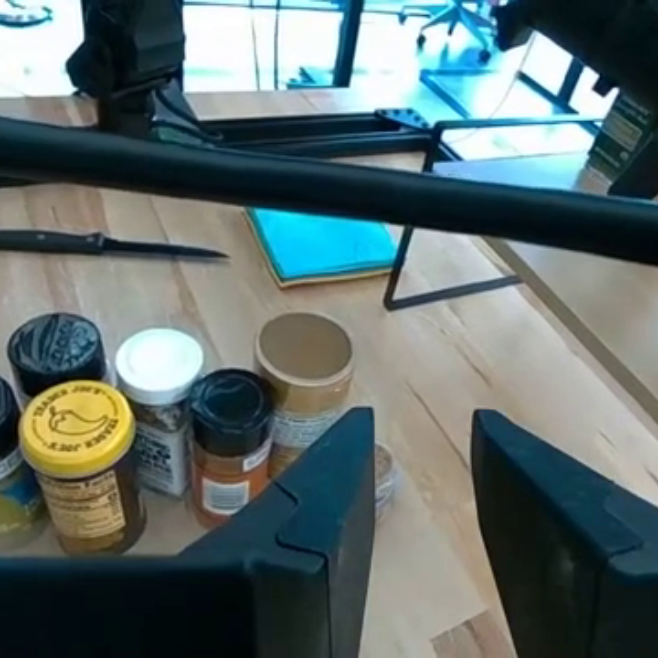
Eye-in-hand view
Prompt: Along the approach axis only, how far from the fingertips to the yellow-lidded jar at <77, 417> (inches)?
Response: That'd be 5.9 in.

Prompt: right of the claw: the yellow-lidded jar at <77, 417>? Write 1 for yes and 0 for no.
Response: 0

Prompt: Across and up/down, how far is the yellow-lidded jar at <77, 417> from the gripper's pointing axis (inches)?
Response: Move 5.9 in left and 3.1 in down.

